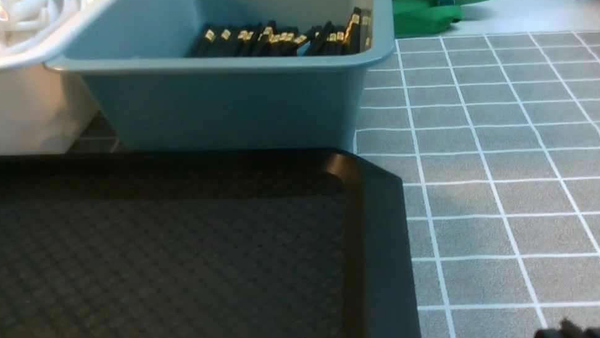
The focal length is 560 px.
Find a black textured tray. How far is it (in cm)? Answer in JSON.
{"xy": [147, 287], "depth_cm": 30.3}
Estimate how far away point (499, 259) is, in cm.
30.9
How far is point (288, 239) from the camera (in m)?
0.327
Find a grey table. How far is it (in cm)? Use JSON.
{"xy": [547, 196], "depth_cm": 35.0}
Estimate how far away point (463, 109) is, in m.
0.438
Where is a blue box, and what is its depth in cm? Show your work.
Pixel: (226, 105)
Edges: (60, 71), (365, 71)
Apparent span = 365 - 60 = 305 px
Physical span ≈ 18.8 cm
Distance = focal length * physical span / apparent span = 560 * 18.8 / 305 = 34.5 cm
